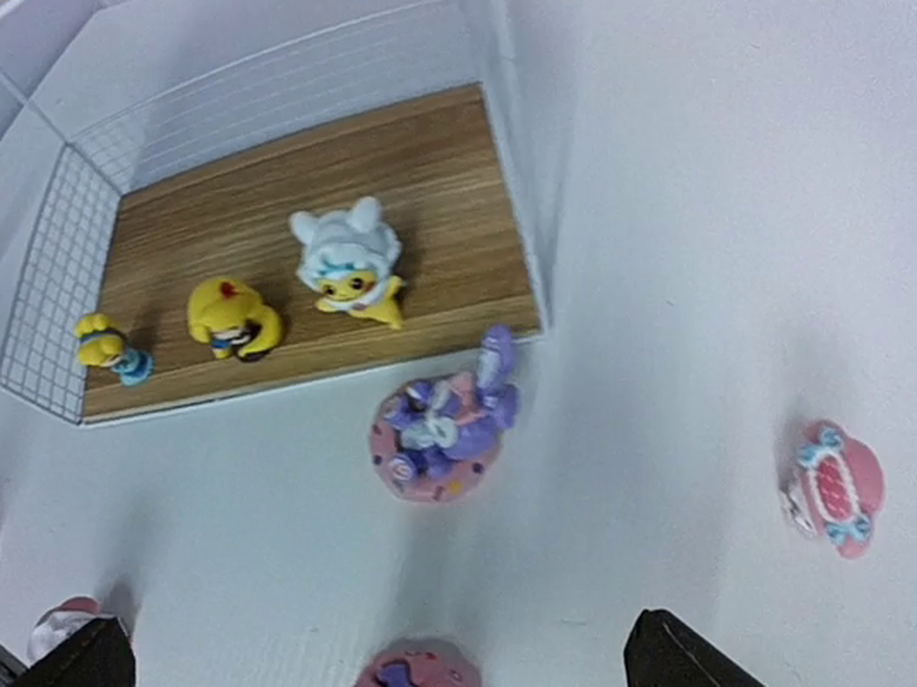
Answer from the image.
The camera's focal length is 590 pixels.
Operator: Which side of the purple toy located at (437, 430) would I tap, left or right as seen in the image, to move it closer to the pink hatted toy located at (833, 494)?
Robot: Left.
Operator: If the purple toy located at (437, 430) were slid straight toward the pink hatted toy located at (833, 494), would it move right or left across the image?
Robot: Right.
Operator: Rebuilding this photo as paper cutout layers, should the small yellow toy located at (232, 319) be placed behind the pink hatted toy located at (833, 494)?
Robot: Yes.
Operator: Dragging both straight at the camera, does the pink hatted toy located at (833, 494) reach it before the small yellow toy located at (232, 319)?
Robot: Yes.
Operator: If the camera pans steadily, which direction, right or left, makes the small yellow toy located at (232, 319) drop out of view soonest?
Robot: Right.
